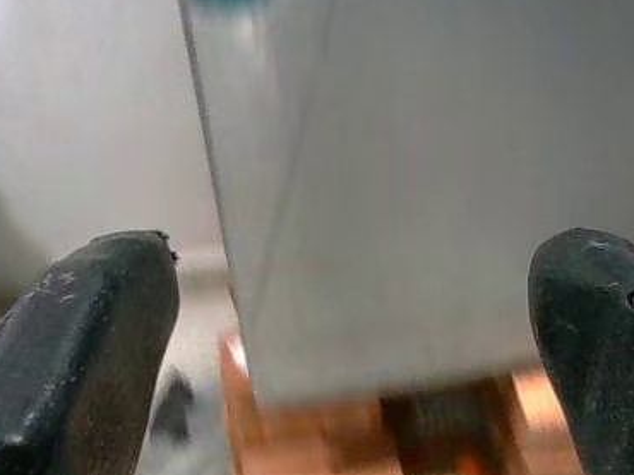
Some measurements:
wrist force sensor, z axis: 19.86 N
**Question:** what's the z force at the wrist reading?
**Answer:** The wrist z force is reading 19.86 N.

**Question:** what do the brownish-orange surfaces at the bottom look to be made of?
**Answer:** wood, by the look of it

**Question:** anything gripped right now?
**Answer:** nothing visibly gripped

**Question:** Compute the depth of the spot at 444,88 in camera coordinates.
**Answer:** ~24.3 inches

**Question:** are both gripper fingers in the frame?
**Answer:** yes, one on each side

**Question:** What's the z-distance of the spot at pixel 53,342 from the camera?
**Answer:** ~2.6 inches

